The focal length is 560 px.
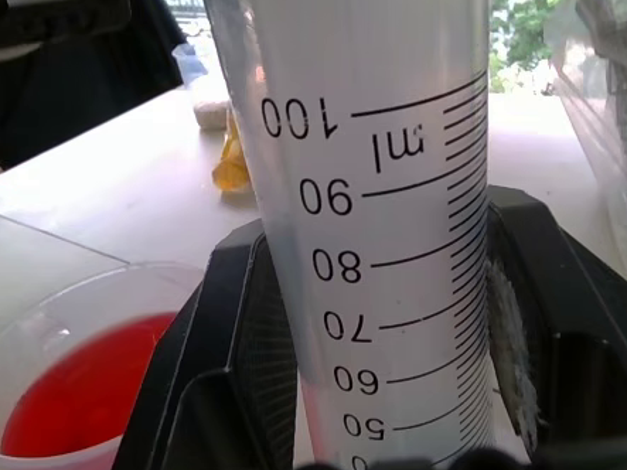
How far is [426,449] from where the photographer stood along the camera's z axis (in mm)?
88

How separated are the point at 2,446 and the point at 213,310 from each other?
0.534ft

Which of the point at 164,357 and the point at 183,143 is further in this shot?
the point at 183,143

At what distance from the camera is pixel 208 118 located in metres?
0.649

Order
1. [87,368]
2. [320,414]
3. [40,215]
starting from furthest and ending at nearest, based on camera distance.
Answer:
[40,215]
[87,368]
[320,414]

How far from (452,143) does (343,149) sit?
0.044 feet

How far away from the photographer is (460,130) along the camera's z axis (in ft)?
0.216

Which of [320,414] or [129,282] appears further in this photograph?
[129,282]

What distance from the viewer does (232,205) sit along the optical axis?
1.568ft

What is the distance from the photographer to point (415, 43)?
59 mm

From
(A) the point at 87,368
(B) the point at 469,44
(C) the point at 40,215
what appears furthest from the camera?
(C) the point at 40,215

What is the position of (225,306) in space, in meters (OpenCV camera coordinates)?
(-0.011, 0.009, 0.070)

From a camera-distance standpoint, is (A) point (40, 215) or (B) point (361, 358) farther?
(A) point (40, 215)

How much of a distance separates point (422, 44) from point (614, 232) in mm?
336

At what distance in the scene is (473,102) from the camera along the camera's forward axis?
66 millimetres

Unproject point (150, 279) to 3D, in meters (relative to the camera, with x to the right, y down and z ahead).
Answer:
(-0.064, 0.017, 0.224)

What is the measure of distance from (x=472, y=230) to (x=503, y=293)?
0.011 metres

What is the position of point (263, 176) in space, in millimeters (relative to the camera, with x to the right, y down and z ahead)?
(-6, -7, 70)

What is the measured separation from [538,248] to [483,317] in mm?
17

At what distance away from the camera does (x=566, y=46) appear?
305 millimetres

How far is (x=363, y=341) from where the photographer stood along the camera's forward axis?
0.077 meters

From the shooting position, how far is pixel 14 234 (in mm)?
490
